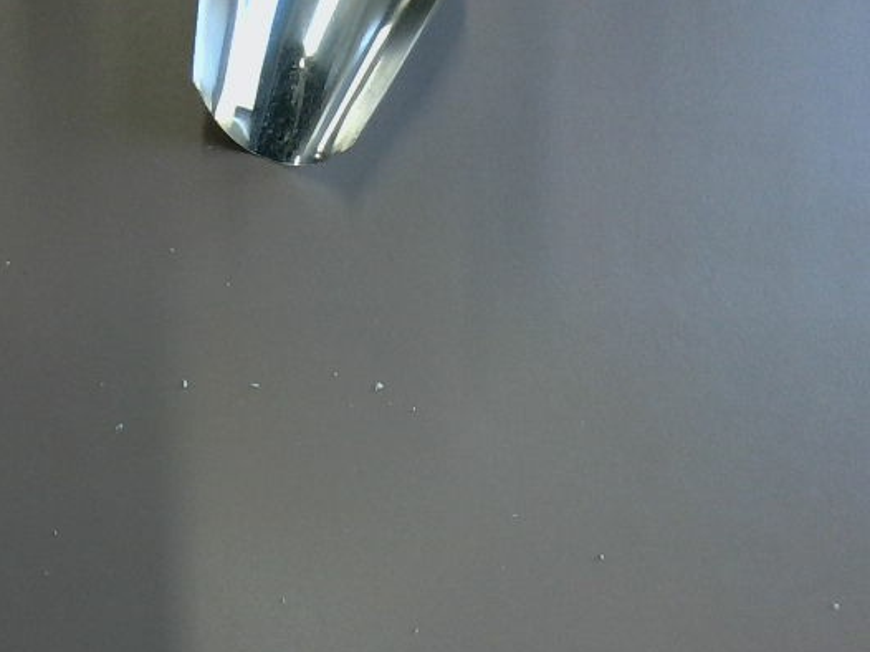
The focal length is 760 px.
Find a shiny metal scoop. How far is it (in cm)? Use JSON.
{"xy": [298, 62], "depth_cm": 29.6}
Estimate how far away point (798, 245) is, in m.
0.328
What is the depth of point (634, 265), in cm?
32.5
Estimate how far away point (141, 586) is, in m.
0.320
